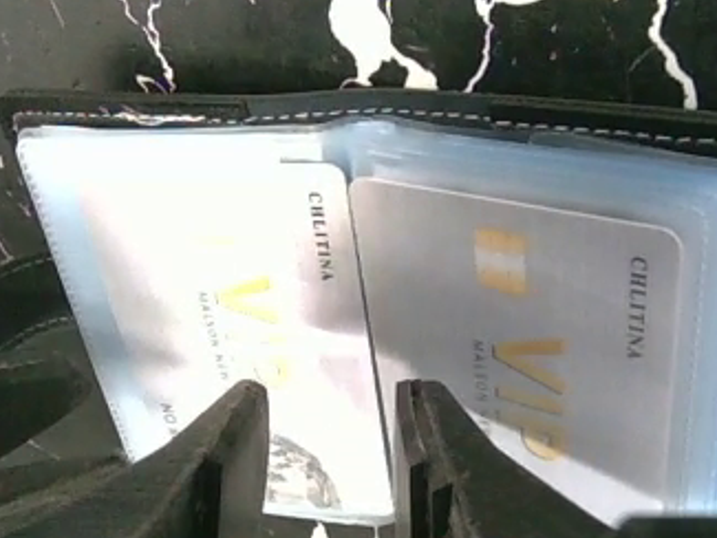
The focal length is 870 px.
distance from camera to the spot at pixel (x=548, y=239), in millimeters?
126 mm
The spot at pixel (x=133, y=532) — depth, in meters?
0.080 m
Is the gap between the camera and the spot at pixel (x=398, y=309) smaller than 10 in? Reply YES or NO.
YES
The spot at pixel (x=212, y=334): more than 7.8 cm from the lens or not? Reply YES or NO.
YES
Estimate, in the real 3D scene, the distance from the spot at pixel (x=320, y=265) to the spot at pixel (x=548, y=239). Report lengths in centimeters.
4.6 cm
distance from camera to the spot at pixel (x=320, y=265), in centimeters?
15.7 cm
